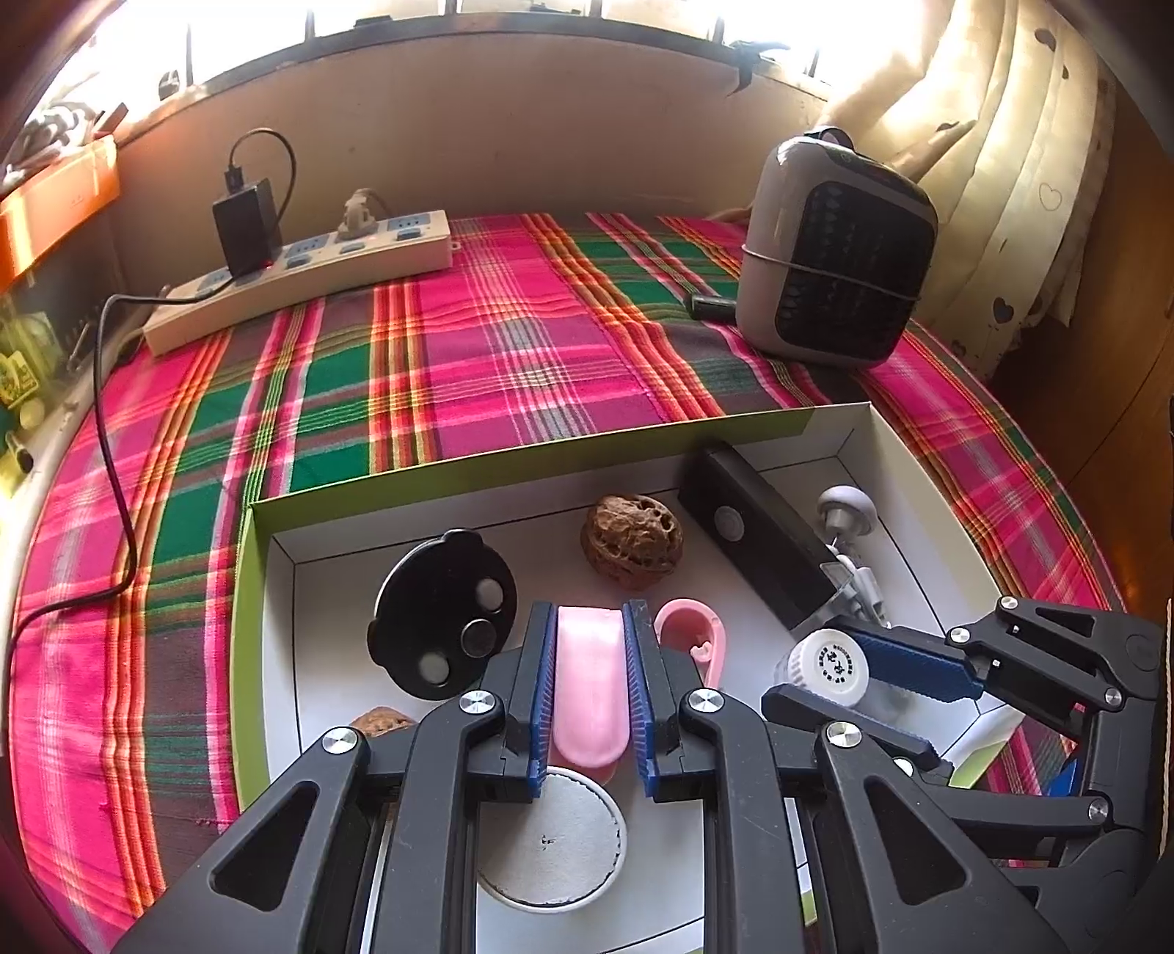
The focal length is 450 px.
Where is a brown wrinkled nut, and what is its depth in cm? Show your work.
Pixel: (630, 539)
Edge pixels: (583, 525), (680, 558)
Apparent span = √((680 − 583)² + (558 − 525)²) = 102 px
Actual span ≈ 3.1 cm
Depth = focal length × actual span / apparent span = 450 × 3.1 / 102 = 13.7 cm
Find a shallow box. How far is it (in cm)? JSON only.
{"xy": [513, 460], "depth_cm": 13.4}
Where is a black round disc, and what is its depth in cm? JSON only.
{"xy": [441, 611], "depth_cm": 10.9}
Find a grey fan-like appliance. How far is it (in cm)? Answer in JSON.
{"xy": [836, 248], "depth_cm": 18.2}
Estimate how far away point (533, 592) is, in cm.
14.2
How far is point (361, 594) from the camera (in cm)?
13.4
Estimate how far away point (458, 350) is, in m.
0.22
